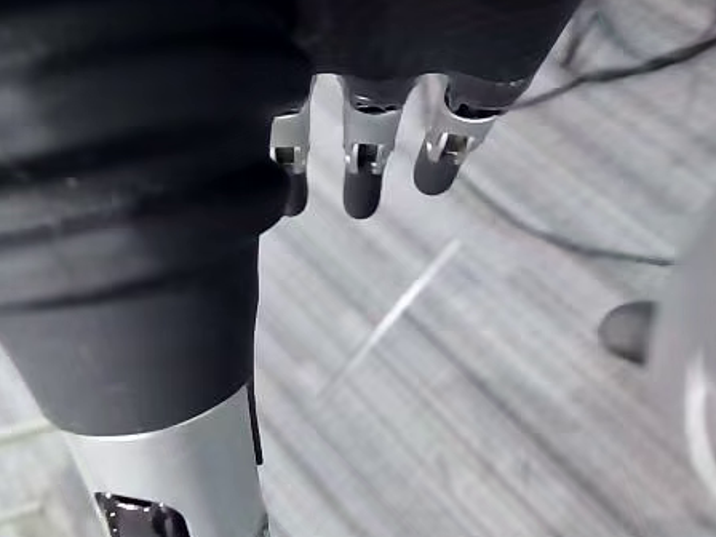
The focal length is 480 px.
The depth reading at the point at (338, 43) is 2.8 inches.
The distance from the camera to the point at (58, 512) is 38.3 inches.
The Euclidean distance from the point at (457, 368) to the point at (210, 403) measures 22.8 inches.
